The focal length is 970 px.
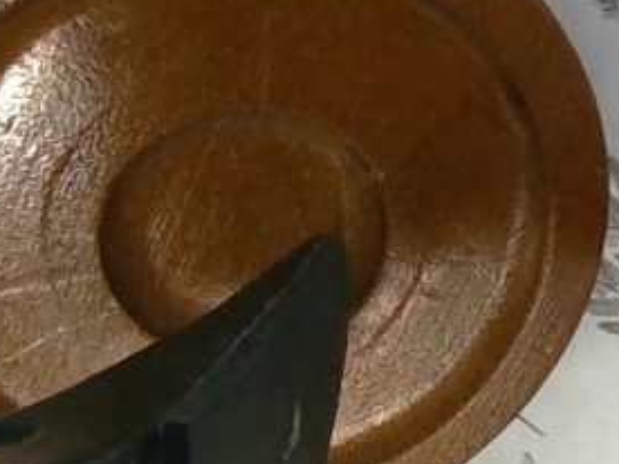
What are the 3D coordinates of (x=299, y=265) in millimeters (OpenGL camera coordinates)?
(-1, -4, -127)

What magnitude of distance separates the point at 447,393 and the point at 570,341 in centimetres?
2.3

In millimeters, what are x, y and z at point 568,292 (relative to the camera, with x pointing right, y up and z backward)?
(44, -10, -160)

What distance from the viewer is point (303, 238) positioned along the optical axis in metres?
0.150

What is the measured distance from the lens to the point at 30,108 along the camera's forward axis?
13.8 cm

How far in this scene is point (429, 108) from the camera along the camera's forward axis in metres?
0.142

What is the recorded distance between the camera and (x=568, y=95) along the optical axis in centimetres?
14.4

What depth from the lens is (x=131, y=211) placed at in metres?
0.146

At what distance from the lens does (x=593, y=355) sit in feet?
0.569

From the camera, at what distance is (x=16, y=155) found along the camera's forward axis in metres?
0.140

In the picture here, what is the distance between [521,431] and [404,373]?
0.105 ft

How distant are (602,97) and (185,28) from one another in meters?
0.066

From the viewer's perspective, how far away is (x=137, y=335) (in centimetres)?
15.4

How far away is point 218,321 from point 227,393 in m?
0.021

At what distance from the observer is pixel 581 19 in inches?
5.67

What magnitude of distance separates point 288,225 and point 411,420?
0.042 meters

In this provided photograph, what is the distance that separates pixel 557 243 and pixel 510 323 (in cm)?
1.6

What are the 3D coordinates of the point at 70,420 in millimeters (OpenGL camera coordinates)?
(-18, -15, -83)
